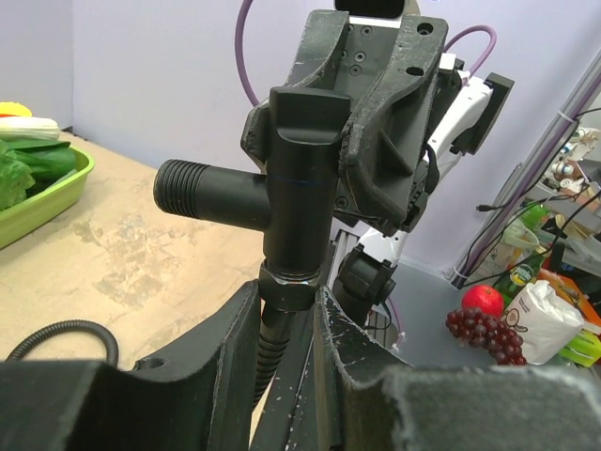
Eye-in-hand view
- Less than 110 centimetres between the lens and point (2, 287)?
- Yes
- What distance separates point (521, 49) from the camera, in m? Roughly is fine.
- 0.65 metres
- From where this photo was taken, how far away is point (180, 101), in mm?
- 844 millimetres
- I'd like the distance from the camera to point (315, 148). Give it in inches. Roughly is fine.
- 4 inches
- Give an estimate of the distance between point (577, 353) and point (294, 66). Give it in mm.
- 855 millimetres
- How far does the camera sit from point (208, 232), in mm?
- 737 millimetres
